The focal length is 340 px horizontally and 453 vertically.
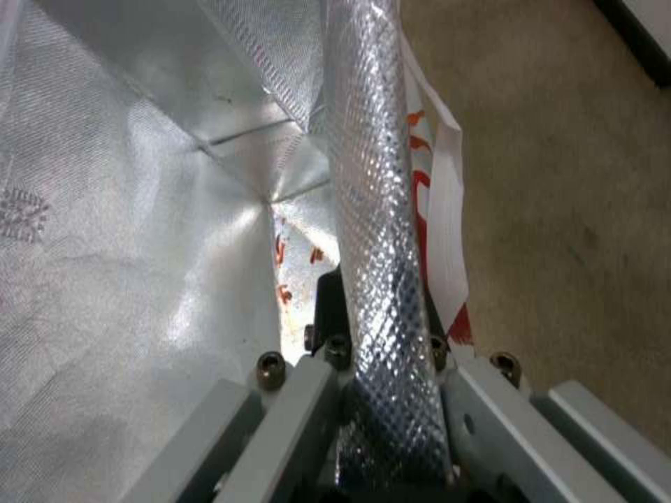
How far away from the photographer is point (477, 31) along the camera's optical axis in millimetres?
1016

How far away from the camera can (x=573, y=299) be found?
69.6cm

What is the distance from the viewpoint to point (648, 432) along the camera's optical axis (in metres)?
0.587

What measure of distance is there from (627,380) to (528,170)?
39.0 centimetres

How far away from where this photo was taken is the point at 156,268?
24.6cm

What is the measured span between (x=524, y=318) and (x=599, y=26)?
2.354 ft

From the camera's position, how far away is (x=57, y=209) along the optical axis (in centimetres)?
19.9

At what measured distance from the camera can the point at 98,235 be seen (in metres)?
0.218

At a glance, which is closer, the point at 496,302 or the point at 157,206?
the point at 157,206

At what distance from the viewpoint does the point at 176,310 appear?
25.0cm

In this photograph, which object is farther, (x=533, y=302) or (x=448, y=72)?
(x=448, y=72)

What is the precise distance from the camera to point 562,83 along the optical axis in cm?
89.5

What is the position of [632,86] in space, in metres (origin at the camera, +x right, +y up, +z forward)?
(0.745, 0.323, 0.853)

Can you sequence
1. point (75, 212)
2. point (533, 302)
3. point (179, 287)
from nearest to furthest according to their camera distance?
point (75, 212) → point (179, 287) → point (533, 302)

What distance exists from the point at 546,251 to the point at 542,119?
0.294 meters

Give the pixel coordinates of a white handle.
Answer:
(444,209)

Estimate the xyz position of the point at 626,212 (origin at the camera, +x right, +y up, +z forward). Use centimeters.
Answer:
(63.5, 7.1, 74.3)

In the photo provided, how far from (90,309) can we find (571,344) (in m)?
0.771
